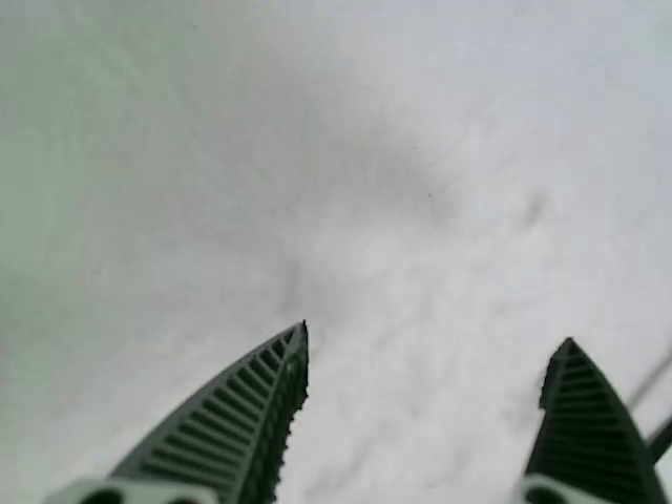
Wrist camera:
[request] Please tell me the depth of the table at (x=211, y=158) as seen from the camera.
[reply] From where the picture was taken, the table at (x=211, y=158) is about 14.9 cm away.
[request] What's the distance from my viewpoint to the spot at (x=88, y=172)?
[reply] The camera is separated from the spot at (x=88, y=172) by 14.3 cm.
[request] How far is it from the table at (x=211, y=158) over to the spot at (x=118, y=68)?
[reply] The distance from the table at (x=211, y=158) to the spot at (x=118, y=68) is 3.8 cm.
